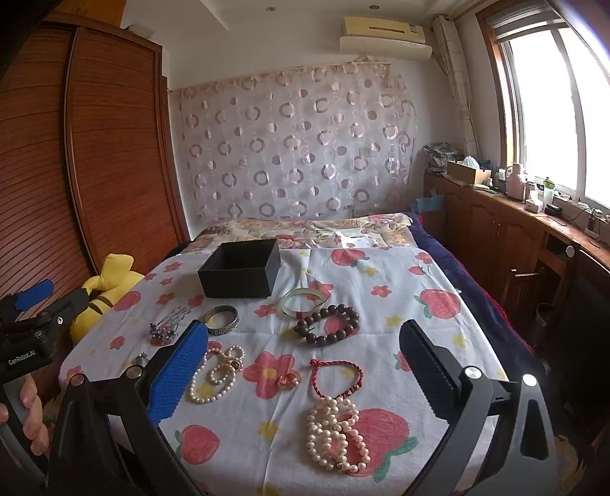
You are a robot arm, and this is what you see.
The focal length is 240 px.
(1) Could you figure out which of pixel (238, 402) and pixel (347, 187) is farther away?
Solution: Pixel (347, 187)
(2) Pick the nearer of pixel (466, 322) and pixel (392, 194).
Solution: Pixel (466, 322)
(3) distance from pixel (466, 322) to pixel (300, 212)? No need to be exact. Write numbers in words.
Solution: Eighty-two inches
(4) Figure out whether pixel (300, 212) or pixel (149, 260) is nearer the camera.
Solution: Pixel (149, 260)
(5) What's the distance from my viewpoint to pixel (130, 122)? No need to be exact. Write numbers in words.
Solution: Thirty-two inches
